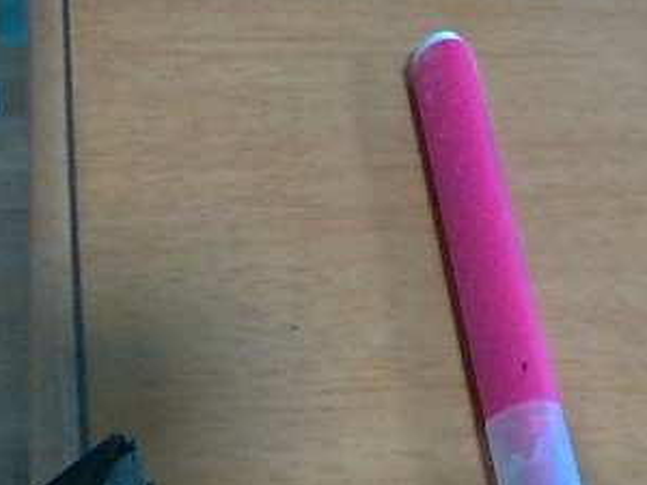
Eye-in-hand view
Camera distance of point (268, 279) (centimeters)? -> 17.9 cm.
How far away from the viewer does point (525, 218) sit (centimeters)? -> 19.7 cm.
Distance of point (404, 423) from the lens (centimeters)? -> 16.5 cm.
